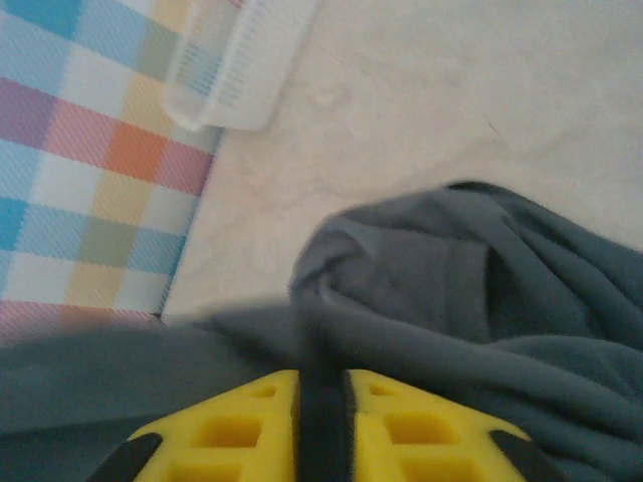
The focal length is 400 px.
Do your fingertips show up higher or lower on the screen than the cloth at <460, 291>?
Lower.
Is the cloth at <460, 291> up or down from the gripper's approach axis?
Down.
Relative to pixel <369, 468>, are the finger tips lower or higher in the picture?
Higher.
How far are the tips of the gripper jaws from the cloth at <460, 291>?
Approximately 185 millimetres.
